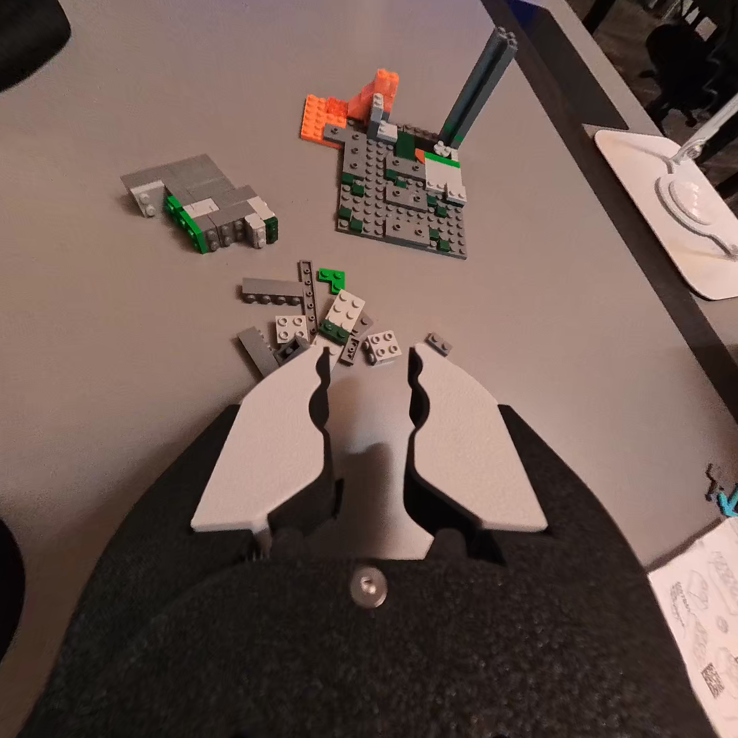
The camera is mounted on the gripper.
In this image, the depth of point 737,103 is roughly thirty-one centimetres.
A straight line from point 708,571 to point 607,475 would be seven centimetres long.
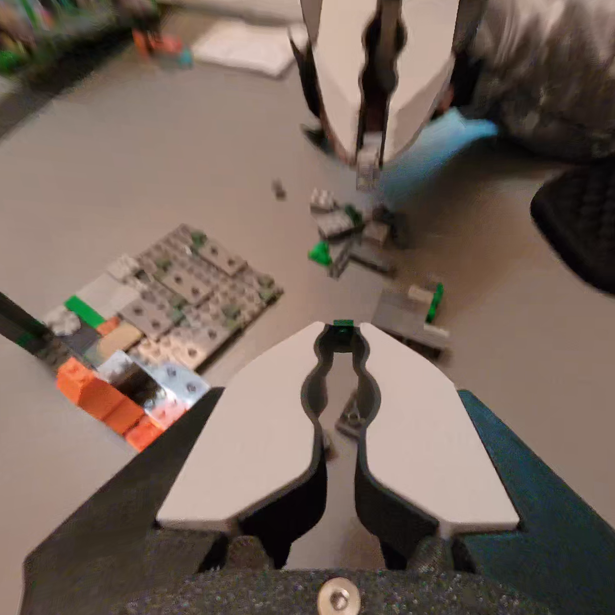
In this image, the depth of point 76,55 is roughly forty-four centimetres.
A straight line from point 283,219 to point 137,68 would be twenty-six centimetres long.
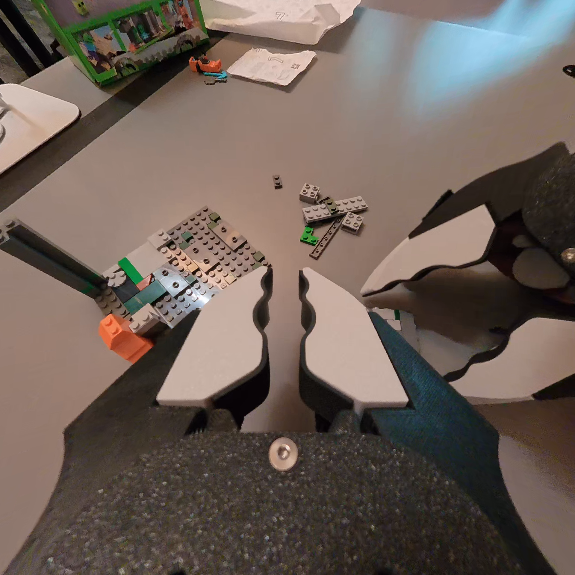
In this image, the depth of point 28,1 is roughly two hundred twenty-one centimetres.
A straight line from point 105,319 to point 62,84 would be forty-two centimetres long.
